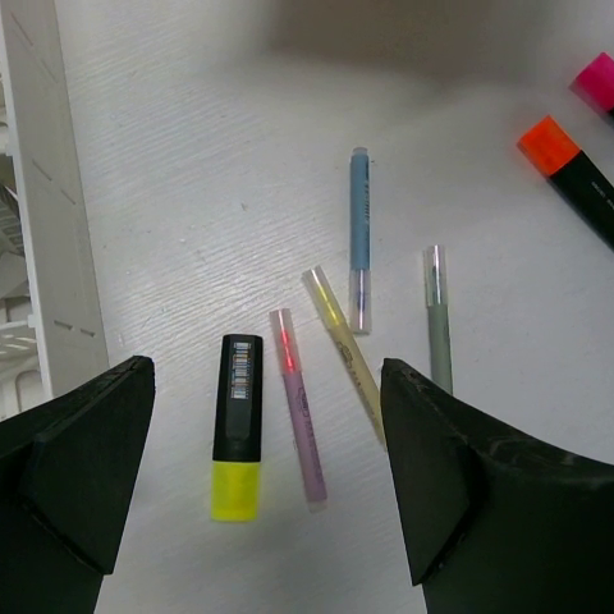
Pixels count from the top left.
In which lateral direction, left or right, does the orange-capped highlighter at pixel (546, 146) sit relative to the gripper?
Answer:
Right.
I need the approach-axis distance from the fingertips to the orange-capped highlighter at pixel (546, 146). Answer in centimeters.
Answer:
Roughly 20.9 centimeters.
